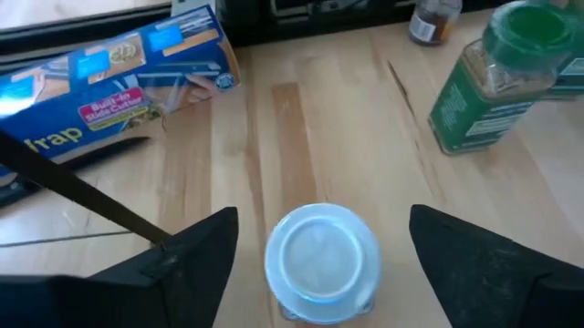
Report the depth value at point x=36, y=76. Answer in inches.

The z-distance from the camera to point x=36, y=76 is 10 inches.

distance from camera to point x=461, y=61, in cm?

The depth of point x=461, y=61 is 20 centimeters.

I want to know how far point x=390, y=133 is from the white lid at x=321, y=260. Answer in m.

As the crow flies, point x=390, y=133 to the white lid at x=321, y=260 is 0.18 meters.

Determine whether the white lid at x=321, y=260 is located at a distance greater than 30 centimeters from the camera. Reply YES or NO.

NO

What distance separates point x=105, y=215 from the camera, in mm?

Point x=105, y=215 appears at a camera distance of 145 millimeters.

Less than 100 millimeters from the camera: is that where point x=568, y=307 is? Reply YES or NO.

YES

